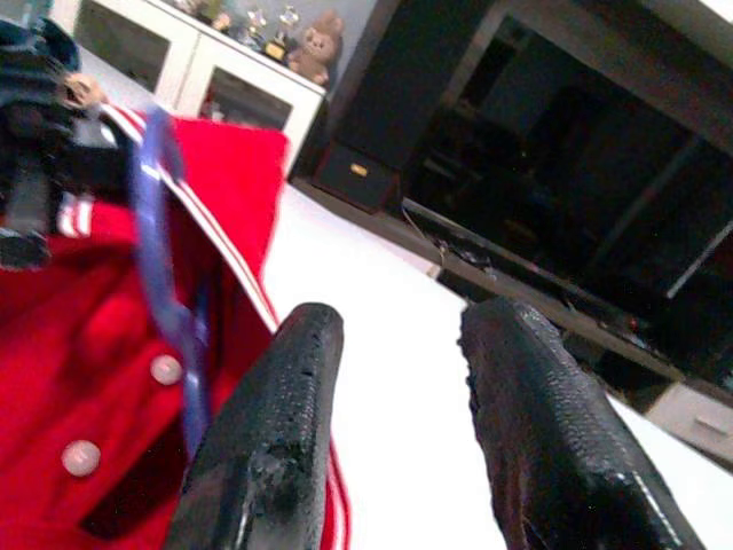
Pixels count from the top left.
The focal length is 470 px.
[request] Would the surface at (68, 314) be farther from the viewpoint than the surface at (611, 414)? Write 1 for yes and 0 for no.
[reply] 1
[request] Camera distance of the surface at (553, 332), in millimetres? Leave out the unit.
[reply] 88
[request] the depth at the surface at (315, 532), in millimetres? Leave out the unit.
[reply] 64
